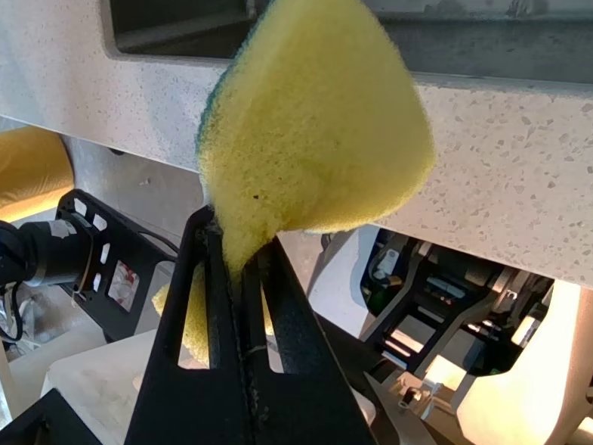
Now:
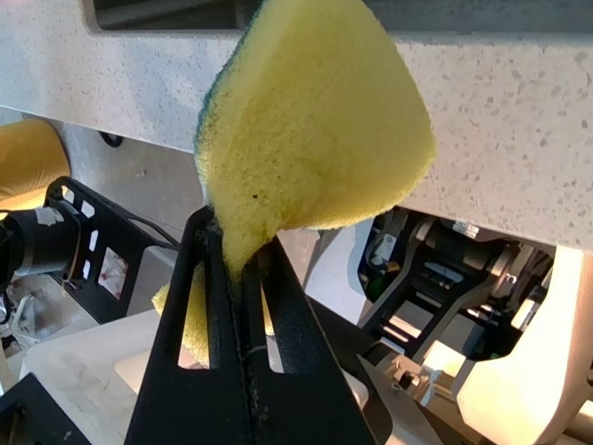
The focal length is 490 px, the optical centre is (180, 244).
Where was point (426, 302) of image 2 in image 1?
[428, 317]
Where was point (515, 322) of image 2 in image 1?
[515, 339]
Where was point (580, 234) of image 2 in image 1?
[585, 272]
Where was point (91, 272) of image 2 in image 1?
[102, 284]
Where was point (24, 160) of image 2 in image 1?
[28, 166]
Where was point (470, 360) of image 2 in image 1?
[470, 375]
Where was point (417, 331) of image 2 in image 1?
[419, 346]
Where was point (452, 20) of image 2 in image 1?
[464, 61]
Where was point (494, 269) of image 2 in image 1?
[495, 286]
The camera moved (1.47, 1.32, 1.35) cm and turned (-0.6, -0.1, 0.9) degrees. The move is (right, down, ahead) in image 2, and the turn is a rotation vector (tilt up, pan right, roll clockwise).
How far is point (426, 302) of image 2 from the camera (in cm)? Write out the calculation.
Match in image 1: (428, 317)
Lens distortion: small
Corrected for the turn = (428, 317) rotated by (0.6, 0.1, -0.9) degrees = (430, 308)
Disparity in y = 308 - 302 = 6 px, too small to triangulate
Depth ≈ 94.4 cm
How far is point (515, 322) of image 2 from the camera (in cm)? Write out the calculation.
Match in image 1: (515, 339)
Lens distortion: small
Corrected for the turn = (515, 339) rotated by (0.6, 0.1, -0.9) degrees = (517, 329)
Disparity in y = 329 - 322 = 7 px, too small to triangulate
Depth ≈ 93.5 cm
